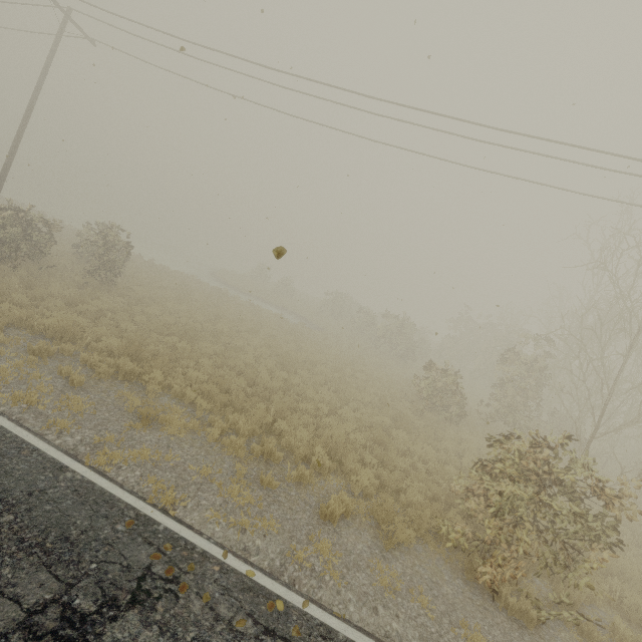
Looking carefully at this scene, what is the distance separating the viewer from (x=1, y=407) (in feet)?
20.9

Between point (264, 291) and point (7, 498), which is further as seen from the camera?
point (264, 291)

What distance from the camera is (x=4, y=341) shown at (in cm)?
857

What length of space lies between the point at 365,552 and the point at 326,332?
59.8 feet

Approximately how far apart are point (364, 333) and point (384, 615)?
24.4 metres

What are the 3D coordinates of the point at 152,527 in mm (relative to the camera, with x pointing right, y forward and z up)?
(-2613, 4992, -3206)

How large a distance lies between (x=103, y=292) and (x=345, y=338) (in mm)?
16440

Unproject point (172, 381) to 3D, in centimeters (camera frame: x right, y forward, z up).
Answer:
(-443, 955, -180)

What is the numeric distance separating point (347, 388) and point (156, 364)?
7.67 metres

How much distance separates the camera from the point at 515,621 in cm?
591

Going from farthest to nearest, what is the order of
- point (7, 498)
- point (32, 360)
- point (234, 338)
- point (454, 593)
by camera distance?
point (234, 338)
point (32, 360)
point (454, 593)
point (7, 498)

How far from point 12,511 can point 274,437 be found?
5486mm

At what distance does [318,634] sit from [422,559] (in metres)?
3.10

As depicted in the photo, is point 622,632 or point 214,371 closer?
point 622,632

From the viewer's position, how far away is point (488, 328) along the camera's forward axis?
3108cm

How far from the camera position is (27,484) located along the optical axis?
193 inches

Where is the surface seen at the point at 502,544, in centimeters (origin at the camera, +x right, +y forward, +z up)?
(355, 630, -438)

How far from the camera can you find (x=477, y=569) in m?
6.14

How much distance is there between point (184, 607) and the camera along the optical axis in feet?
13.4

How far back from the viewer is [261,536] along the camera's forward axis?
572 cm

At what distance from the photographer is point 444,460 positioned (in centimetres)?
1129

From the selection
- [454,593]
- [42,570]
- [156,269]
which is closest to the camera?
[42,570]

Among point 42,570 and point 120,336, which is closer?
point 42,570
